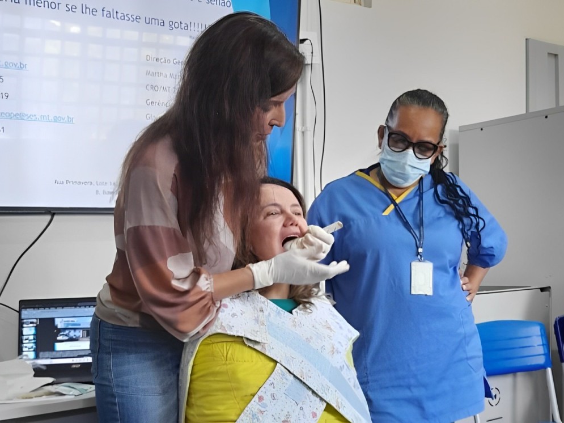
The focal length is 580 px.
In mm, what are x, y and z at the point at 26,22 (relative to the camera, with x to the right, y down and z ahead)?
(-893, -662, 2039)

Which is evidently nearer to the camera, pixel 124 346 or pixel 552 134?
pixel 124 346

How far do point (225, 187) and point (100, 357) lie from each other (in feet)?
1.29

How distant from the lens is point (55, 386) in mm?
1495

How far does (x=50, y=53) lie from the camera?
208 cm

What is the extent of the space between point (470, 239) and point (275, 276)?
0.88 meters

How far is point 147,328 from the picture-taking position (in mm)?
1057

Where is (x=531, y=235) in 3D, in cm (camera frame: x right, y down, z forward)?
(122, 12, 285)

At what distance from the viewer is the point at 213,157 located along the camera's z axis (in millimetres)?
1025

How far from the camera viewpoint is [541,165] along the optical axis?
281 cm

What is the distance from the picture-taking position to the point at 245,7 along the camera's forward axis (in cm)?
253

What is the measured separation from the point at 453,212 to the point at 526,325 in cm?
103

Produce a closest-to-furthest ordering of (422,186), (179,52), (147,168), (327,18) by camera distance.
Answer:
(147,168)
(422,186)
(179,52)
(327,18)

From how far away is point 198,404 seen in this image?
3.58ft

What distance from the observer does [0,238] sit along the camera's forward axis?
203 centimetres

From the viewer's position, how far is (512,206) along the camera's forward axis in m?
2.94

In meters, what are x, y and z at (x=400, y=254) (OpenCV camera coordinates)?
(0.32, 0.11, 1.56)

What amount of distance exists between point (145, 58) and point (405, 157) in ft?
3.87

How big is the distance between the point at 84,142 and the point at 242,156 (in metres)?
1.28

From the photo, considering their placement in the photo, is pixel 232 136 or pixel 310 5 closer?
pixel 232 136

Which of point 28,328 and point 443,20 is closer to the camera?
point 28,328

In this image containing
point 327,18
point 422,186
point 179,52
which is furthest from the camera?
point 327,18

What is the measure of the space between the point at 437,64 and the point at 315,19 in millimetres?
811
